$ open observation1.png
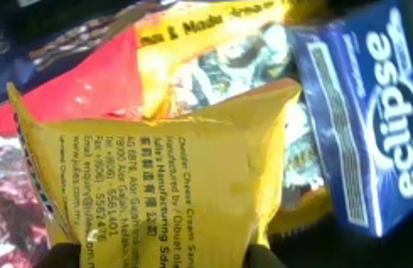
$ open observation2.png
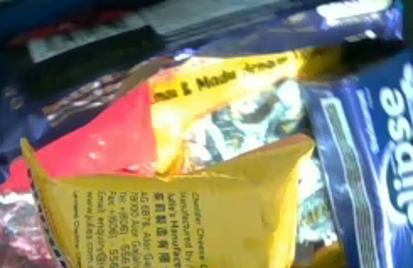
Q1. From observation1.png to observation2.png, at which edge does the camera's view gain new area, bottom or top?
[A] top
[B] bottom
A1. A

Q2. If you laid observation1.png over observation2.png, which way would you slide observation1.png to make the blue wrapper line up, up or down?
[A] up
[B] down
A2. B

